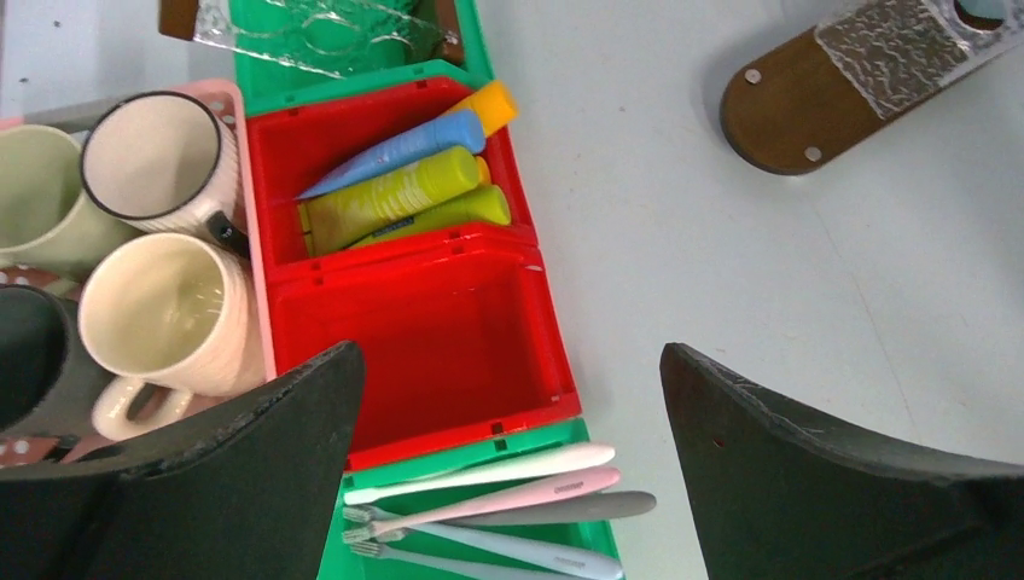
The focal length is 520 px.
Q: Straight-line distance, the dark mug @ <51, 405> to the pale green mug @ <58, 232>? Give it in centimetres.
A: 10.5 cm
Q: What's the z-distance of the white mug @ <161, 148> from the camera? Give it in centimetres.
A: 34.6 cm
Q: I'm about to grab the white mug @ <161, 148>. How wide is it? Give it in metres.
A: 0.095 m
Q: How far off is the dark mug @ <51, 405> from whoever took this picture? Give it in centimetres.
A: 29.5 cm
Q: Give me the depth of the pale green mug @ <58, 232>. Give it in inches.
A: 12.5 in
